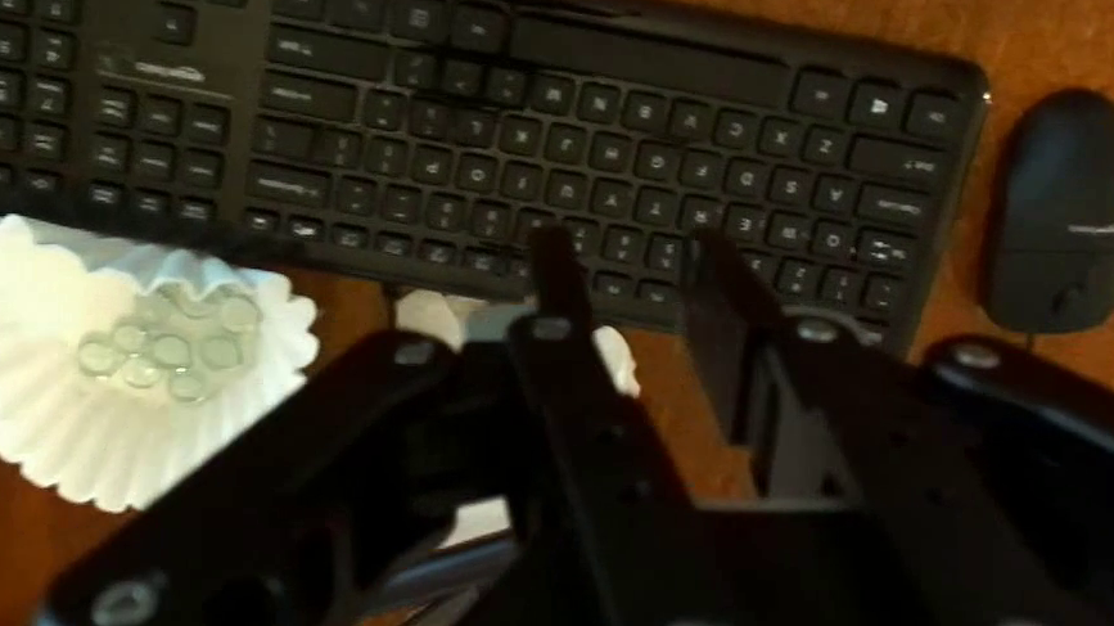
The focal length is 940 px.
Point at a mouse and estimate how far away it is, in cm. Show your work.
Pixel: (1067, 208)
Opposite edges: (1047, 333), (1098, 93)
Span in the image = √((1098 − 1047)² + (333 − 93)²) = 245 px
Real span ≈ 10.4 cm
Depth = focal length × real span / span in the image = 940 × 10.4 / 245 = 39.9 cm
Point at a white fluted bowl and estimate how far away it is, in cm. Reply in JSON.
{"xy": [141, 357], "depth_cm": 43.5}
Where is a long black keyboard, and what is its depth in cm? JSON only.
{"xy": [422, 98], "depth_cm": 38.1}
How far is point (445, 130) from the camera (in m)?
0.38
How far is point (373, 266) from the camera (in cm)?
40.0
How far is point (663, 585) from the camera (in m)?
0.07
